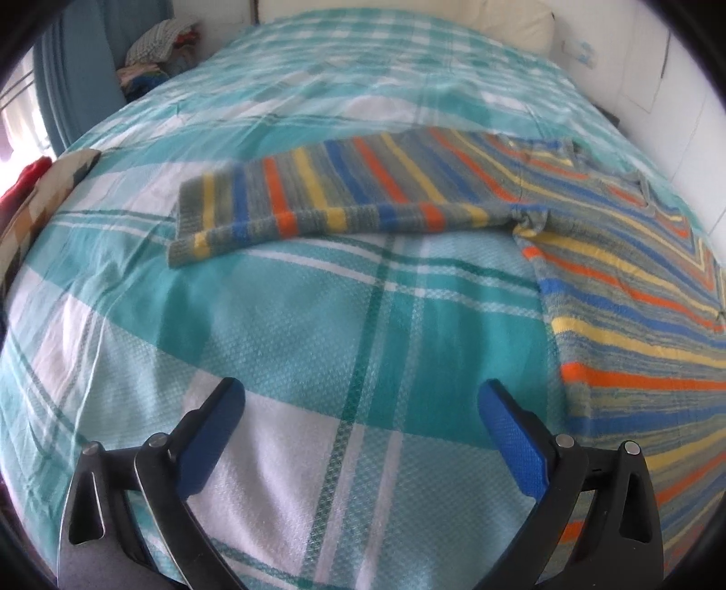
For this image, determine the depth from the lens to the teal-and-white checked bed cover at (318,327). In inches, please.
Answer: That's 5.1 in.
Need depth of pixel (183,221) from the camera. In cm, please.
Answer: About 17.0 cm.
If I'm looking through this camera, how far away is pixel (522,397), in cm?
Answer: 11.1 cm.
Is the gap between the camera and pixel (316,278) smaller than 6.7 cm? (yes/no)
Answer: No
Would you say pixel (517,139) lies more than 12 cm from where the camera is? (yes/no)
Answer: Yes
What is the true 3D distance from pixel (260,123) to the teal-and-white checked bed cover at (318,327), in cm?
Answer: I'd say 25.6 cm.
